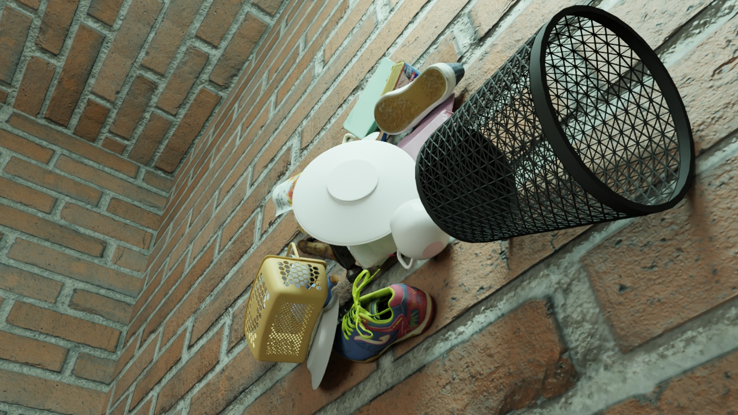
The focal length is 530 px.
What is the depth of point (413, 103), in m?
0.995
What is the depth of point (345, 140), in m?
1.221
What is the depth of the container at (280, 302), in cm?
99.7
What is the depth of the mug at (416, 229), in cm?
82.6
